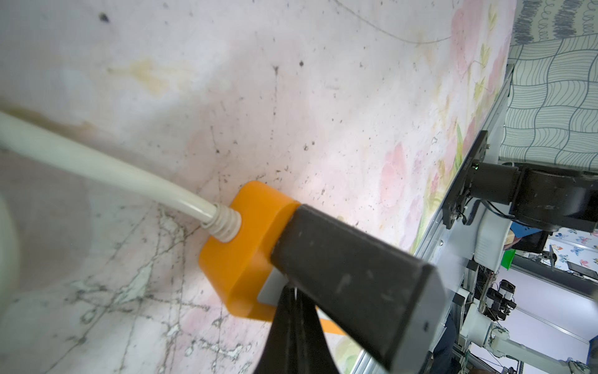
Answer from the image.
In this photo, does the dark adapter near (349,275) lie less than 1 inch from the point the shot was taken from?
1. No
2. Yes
1
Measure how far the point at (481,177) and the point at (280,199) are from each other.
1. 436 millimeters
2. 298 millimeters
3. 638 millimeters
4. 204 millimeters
1
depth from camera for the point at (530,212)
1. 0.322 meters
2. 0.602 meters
1
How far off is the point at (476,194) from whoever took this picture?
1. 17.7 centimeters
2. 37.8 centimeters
2
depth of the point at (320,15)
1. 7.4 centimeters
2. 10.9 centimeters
2
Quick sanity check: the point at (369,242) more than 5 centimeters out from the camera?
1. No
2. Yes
2
